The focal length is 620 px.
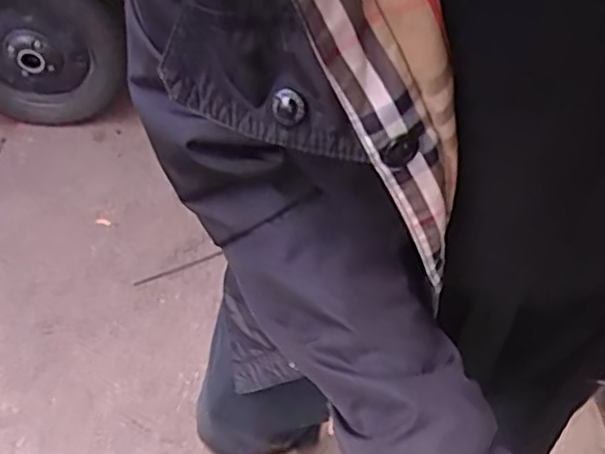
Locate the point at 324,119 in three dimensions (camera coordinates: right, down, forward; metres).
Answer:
(0.009, -0.043, 0.261)

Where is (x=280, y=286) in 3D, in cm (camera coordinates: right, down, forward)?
(-1.2, 3.3, 34.0)

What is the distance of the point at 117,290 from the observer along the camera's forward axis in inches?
60.67

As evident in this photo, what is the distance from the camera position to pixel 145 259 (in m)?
1.590

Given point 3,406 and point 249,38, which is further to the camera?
point 3,406

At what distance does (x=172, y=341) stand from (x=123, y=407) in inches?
7.34

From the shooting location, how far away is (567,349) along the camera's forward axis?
51.0 cm

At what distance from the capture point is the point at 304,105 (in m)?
0.259

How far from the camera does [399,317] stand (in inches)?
13.32

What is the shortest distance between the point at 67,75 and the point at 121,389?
0.882 m

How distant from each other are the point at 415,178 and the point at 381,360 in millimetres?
112

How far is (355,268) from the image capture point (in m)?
0.338

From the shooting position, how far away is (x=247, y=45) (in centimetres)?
24.9

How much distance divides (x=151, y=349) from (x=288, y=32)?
1.292 m

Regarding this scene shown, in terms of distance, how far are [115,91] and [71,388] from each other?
0.940 m

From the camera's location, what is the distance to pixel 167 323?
4.870ft

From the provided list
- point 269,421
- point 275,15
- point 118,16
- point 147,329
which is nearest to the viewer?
point 275,15

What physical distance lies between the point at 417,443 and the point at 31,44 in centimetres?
167.0

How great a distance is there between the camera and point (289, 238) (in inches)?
13.29

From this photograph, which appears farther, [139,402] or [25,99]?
[25,99]

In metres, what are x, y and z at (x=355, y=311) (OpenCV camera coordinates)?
(0.028, 0.045, 0.327)

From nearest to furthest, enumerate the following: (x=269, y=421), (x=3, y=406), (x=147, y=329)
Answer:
(x=269, y=421)
(x=3, y=406)
(x=147, y=329)

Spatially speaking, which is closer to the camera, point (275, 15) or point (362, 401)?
point (275, 15)
